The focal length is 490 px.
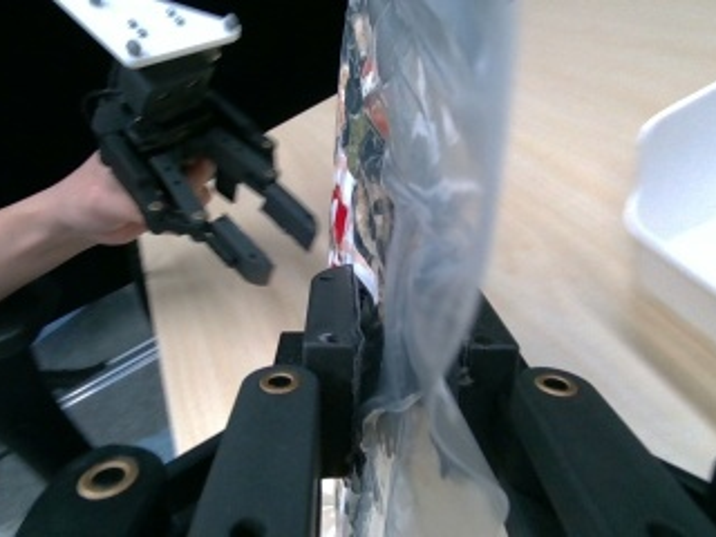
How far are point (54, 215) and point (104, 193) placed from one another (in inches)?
2.28

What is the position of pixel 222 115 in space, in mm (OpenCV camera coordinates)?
(-83, -94, 294)

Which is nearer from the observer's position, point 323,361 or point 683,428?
point 323,361

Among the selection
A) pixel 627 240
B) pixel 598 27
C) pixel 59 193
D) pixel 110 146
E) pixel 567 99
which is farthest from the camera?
pixel 598 27

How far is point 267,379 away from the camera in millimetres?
70

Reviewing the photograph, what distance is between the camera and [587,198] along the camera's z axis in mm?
328

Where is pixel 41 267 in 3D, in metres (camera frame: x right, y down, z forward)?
(-0.256, -0.001, 0.382)

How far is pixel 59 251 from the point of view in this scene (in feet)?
1.227

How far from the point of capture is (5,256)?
362mm

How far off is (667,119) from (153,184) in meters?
0.255

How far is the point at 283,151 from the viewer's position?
0.501 meters

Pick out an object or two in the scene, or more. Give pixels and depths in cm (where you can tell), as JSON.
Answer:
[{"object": "film", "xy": [426, 135]}, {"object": "tray", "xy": [714, 224], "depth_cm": 27.7}]

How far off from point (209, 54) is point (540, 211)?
9.09 inches

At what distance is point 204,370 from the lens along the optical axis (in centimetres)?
33.0

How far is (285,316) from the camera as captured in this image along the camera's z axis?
34.1 centimetres

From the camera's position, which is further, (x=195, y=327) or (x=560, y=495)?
(x=195, y=327)

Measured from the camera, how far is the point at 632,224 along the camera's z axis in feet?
0.767
